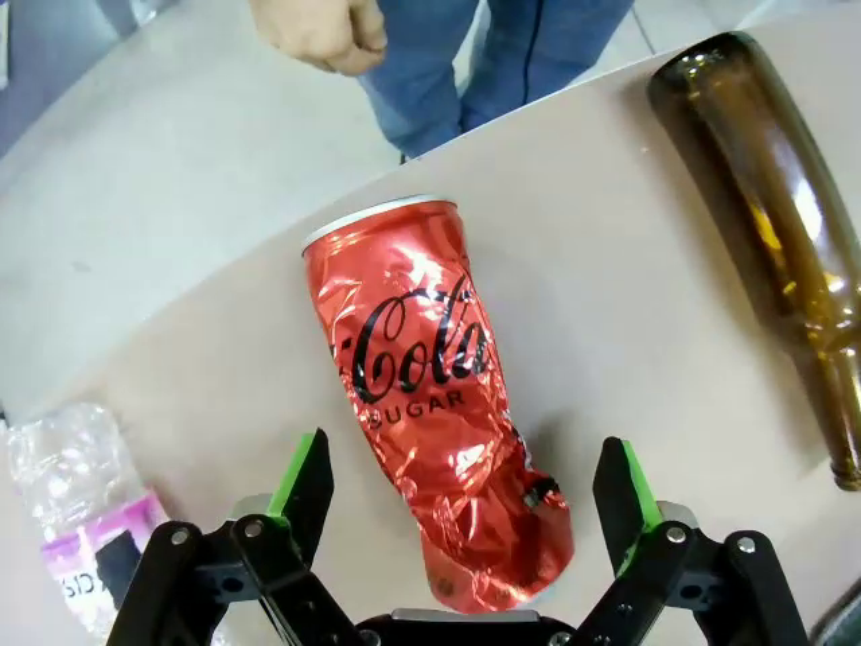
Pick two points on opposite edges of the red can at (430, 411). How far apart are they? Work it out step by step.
Physical span ≈ 4.1 cm
Endpoints: (367, 435), (504, 384)
Span in the image = √((504 − 367)² + (435 − 384)²) = 146 px
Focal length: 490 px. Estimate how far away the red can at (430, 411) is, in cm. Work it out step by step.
Depth = focal length × physical span / span in the image = 490 × 4.1 / 146 = 13.8 cm
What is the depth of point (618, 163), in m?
0.175
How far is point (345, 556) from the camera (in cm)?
17.6
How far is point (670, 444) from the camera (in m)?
0.175
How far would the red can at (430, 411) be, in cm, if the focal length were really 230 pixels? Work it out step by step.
Depth = focal length × physical span / span in the image = 230 × 4.1 / 146 = 6.5 cm
